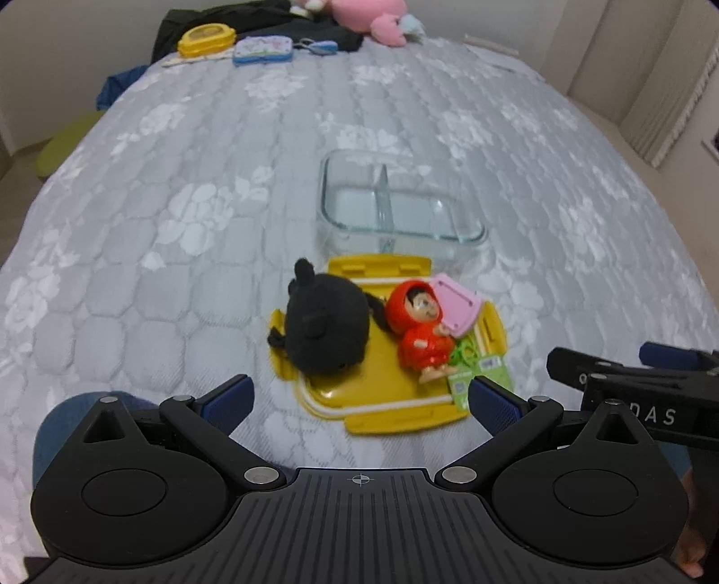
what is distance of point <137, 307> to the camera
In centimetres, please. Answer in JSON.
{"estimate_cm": 29.1}

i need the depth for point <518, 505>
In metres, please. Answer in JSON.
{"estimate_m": 0.048}

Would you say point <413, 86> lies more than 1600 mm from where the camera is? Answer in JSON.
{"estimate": false}

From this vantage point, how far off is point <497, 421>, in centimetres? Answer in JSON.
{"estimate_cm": 11.0}

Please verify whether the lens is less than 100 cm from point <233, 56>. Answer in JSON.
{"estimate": true}

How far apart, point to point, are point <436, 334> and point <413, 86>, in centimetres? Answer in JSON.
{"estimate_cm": 65.2}

